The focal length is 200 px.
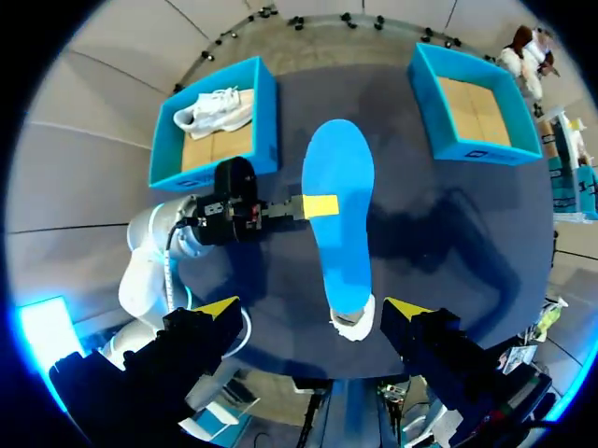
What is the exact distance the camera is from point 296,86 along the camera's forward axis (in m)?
0.47

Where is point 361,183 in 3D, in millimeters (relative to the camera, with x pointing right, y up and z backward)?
(57, 54, -221)

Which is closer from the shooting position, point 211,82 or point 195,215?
point 195,215

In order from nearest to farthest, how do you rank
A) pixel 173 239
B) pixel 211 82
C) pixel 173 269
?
pixel 173 239
pixel 173 269
pixel 211 82

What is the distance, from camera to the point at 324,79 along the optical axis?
0.45 m

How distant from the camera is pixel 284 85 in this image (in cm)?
47.3

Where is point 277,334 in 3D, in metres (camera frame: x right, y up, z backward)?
(-0.103, -0.312, -0.520)

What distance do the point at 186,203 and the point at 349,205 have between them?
22.0 cm

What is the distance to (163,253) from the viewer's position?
22.7cm

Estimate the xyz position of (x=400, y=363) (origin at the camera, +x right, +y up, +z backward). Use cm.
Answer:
(27.2, -41.5, -46.1)

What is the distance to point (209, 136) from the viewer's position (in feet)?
1.70

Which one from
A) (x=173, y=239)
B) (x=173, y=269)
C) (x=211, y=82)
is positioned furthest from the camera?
(x=211, y=82)

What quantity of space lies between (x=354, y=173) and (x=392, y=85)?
1.443 feet

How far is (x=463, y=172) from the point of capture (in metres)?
0.40

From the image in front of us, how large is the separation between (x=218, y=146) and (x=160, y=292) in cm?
46.4

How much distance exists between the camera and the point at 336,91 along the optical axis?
0.45 m

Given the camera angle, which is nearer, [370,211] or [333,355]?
[370,211]

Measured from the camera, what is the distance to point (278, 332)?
20.42 inches

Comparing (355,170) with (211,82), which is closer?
(355,170)

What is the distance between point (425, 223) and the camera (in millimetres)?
435

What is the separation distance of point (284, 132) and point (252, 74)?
20.7 centimetres

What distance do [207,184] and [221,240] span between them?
38.9 centimetres

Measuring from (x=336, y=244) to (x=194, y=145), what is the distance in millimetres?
603
